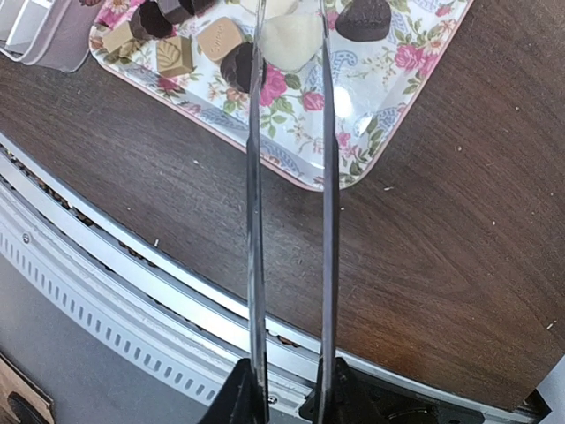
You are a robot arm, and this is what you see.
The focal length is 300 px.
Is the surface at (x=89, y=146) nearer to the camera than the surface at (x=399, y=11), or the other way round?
It looks like the surface at (x=399, y=11) is nearer.
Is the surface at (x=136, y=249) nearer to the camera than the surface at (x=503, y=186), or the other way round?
It looks like the surface at (x=503, y=186) is nearer.
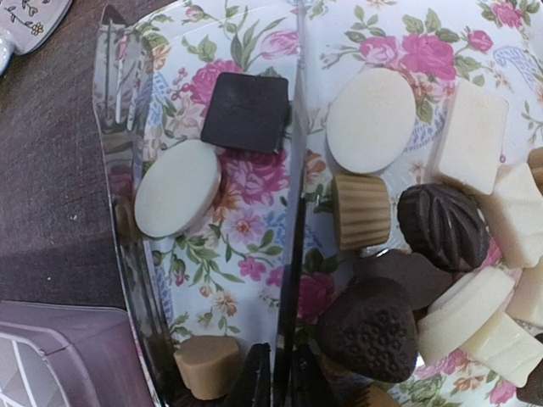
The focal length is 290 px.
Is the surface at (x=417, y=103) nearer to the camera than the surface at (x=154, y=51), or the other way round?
It looks like the surface at (x=417, y=103) is nearer.
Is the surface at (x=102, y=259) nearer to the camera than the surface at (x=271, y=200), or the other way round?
It looks like the surface at (x=271, y=200) is nearer.
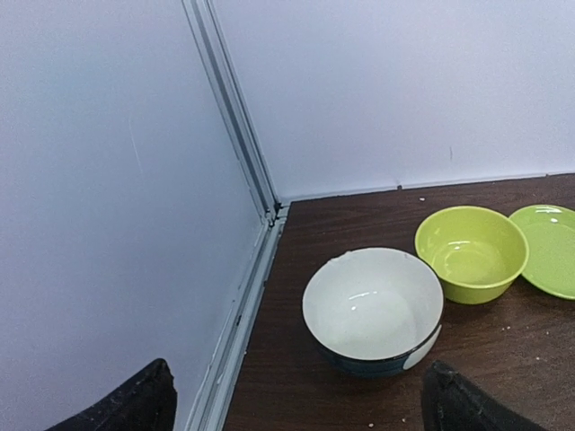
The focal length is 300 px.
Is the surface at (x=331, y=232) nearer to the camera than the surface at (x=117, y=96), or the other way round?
It looks like the surface at (x=117, y=96) is nearer.
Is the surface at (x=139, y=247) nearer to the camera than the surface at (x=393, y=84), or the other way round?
It looks like the surface at (x=139, y=247) is nearer.
